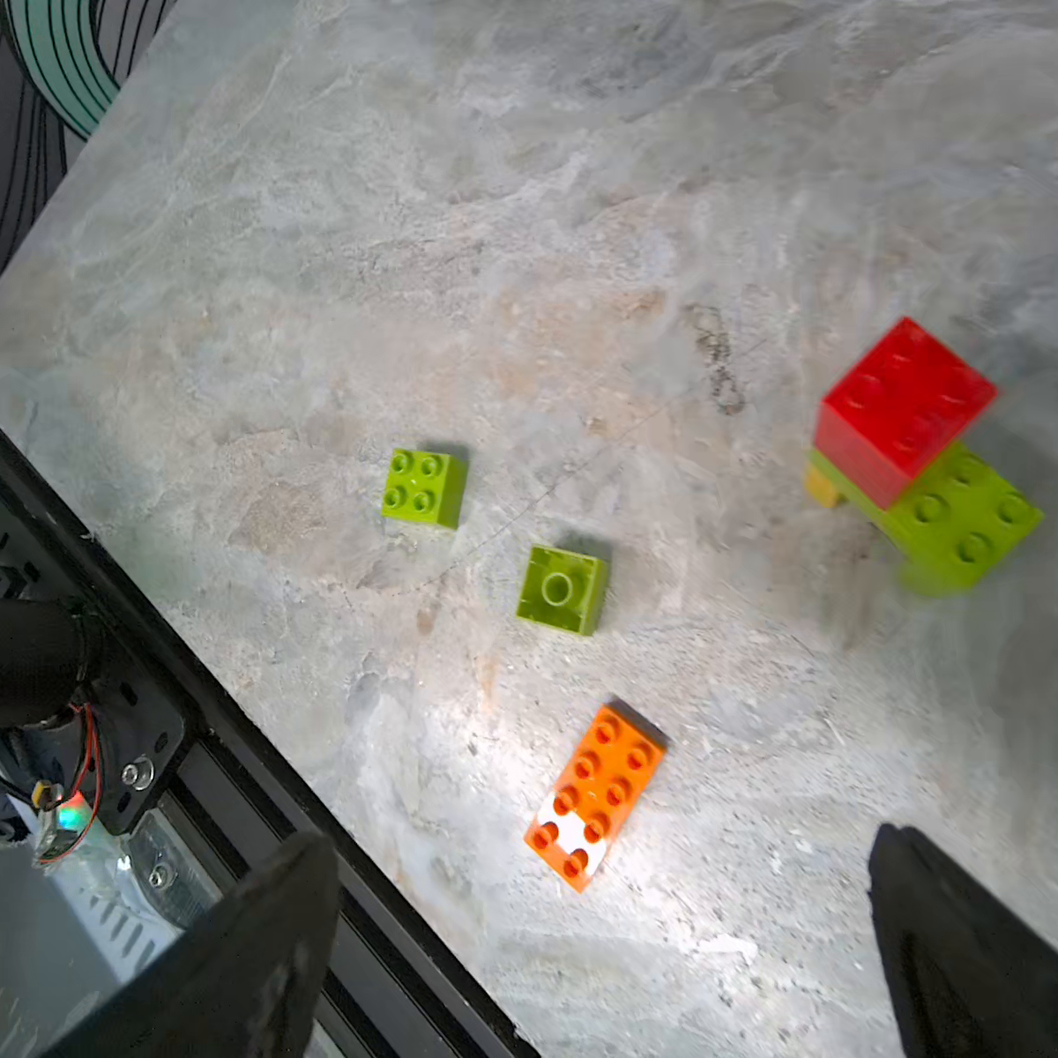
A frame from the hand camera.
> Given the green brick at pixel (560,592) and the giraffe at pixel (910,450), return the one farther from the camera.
The green brick
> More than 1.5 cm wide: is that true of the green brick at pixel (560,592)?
Yes
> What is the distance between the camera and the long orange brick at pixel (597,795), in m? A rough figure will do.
0.25 m
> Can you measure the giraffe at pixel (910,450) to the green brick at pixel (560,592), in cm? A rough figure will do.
15 cm
